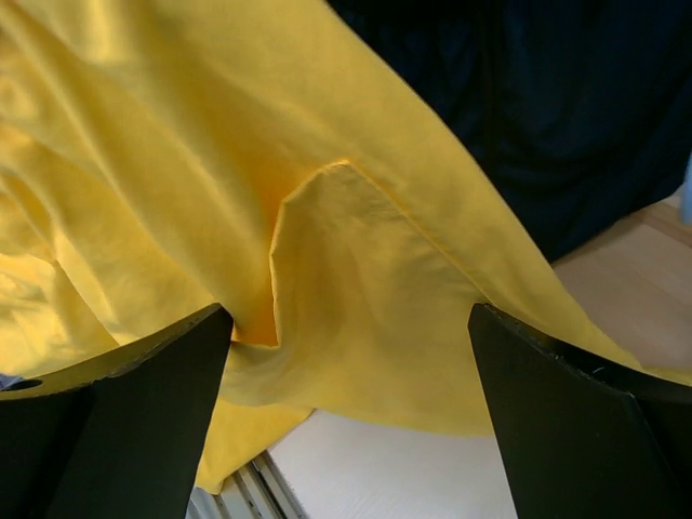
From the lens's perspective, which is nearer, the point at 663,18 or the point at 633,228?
the point at 663,18

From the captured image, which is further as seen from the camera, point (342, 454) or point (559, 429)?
point (342, 454)

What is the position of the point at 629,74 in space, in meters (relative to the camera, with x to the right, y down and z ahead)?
(0.232, -0.153, 0.348)

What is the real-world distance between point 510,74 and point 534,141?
0.07 meters

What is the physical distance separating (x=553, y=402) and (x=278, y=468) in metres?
0.47

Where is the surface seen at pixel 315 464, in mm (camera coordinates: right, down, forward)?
(-48, 241, 469)

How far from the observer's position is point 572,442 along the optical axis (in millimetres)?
77

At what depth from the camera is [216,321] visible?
0.13m

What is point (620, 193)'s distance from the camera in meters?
0.45

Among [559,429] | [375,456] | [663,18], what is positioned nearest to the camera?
[559,429]

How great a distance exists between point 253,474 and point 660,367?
45.4cm

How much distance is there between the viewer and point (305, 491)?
0.45 m

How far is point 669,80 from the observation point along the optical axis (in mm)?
366

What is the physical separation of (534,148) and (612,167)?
104 mm

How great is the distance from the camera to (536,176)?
40.3 centimetres

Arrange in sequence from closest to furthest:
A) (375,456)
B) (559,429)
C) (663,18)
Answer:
(559,429) → (663,18) → (375,456)

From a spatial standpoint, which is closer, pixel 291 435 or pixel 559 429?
pixel 559 429

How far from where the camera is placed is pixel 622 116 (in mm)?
376

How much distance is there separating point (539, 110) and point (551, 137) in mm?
35

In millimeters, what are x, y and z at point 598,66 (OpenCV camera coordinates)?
(197, -154, 335)

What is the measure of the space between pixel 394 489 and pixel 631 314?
0.32 metres

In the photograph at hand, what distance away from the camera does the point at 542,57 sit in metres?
0.32

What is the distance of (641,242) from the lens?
0.49m
